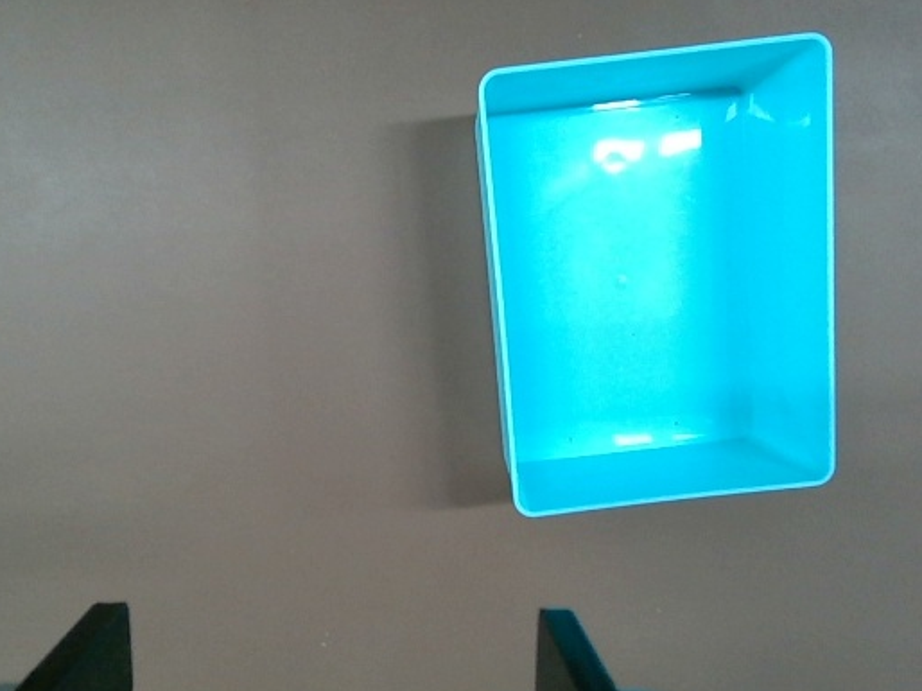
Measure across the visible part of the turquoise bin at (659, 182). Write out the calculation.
Physical size: about 32.1 cm
Edge pixels: (650, 52), (689, 496)
Apparent size = sqrt((689 - 650)^2 + (496 - 52)^2) = 446 px
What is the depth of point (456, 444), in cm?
61.3
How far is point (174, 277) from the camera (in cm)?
59.0
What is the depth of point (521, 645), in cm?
64.4
